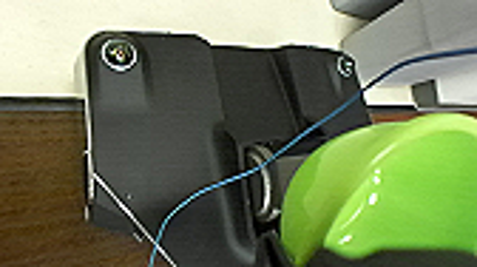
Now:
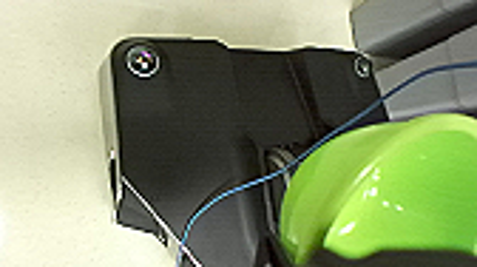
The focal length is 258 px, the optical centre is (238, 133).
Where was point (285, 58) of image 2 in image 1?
[268, 55]
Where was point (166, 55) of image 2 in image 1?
[144, 49]
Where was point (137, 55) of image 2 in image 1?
[113, 48]
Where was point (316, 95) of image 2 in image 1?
[298, 92]
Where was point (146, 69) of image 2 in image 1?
[122, 62]
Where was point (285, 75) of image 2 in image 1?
[268, 72]
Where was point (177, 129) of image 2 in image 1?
[154, 124]
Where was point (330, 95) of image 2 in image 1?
[313, 93]
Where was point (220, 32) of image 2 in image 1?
[204, 28]
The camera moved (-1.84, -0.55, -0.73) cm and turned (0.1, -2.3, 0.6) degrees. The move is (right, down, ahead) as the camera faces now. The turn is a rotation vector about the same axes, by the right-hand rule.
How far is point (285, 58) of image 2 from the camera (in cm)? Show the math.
Match in image 1: (268, 55)
Lens distortion: small
With the camera's turn undone = (268, 55) rotated by (-0.1, 2.3, -0.6) degrees = (278, 55)
Shift in x = 278 - 285 = -7 px, too small to triangulate
Estimated depth: about 64.2 cm
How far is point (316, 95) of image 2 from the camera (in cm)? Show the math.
Match in image 1: (298, 92)
Lens distortion: small
With the camera's turn undone = (298, 92) rotated by (-0.1, 2.3, -0.6) degrees = (309, 91)
Shift in x = 309 - 316 = -7 px, too small to triangulate
Estimated depth: about 58.8 cm
